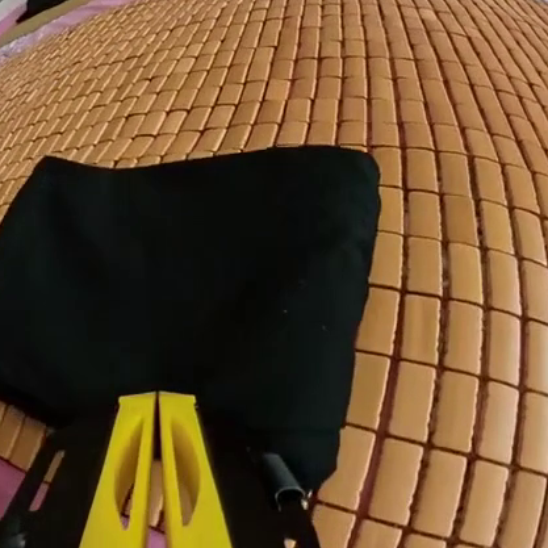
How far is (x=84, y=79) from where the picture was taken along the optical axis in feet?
1.636

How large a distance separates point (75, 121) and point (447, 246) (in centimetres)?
43.9

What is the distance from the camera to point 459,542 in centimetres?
14.7

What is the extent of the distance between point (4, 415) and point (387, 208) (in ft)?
1.040

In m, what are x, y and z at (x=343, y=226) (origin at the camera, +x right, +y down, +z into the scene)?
(0.040, -0.028, 0.221)

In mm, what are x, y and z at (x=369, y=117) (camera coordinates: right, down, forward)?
(89, -139, 326)

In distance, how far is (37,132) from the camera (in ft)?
1.450

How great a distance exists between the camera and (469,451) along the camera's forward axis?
0.171 m

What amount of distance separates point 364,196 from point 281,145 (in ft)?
0.355

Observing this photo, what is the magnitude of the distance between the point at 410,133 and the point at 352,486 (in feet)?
0.879

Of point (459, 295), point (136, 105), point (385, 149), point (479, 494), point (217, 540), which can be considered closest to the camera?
point (217, 540)

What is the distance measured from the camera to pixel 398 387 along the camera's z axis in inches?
7.64

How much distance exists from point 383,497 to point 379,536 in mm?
20

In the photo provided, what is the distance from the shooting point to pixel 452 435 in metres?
0.177

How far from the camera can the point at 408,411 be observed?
0.611 feet

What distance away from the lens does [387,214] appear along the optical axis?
26.0 centimetres

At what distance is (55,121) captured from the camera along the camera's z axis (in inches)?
17.47

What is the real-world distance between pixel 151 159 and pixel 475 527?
36.6 centimetres

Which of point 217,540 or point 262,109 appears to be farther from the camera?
point 262,109

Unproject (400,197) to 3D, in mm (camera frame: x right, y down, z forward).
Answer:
(89, -56, 266)

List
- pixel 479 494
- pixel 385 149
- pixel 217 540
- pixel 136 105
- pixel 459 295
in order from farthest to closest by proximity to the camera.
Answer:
pixel 136 105
pixel 385 149
pixel 459 295
pixel 479 494
pixel 217 540

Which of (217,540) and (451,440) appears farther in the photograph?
(451,440)

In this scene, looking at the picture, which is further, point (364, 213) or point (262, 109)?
point (262, 109)
